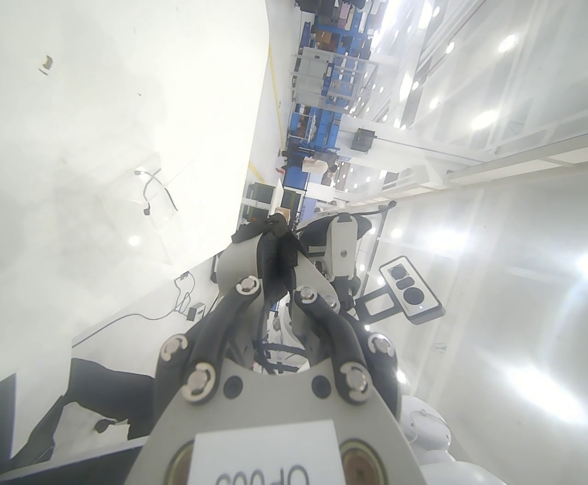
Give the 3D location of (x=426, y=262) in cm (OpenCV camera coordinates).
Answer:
(327.4, 47.7, 467.9)

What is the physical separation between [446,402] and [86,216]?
567.0 centimetres

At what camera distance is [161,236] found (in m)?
0.285

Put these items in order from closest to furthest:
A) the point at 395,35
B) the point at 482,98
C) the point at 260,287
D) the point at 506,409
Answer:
the point at 260,287
the point at 506,409
the point at 482,98
the point at 395,35

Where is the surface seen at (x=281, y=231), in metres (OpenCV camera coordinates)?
(-0.001, -0.006, 0.130)

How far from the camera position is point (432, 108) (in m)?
4.818

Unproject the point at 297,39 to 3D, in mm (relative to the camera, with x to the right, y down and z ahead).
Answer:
(292, -3869, 3936)

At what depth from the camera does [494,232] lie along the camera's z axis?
3.685m

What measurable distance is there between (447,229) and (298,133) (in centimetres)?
413.8

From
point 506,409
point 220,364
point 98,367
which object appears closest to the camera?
point 220,364

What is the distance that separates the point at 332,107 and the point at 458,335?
212.63 inches

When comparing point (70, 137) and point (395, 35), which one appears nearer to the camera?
point (70, 137)

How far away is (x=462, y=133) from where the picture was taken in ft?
14.065

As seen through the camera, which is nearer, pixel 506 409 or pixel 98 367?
pixel 98 367

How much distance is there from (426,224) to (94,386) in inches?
232.66

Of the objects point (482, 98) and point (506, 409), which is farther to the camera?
point (482, 98)

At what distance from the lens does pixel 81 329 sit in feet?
0.635

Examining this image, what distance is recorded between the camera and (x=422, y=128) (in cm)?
502.7

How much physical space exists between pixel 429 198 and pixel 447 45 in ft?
10.797

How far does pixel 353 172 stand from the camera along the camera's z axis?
626.8 cm

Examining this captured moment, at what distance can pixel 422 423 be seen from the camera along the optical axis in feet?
1.513

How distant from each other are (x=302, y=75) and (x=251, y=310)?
5.511m

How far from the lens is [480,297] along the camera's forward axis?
3.659 m
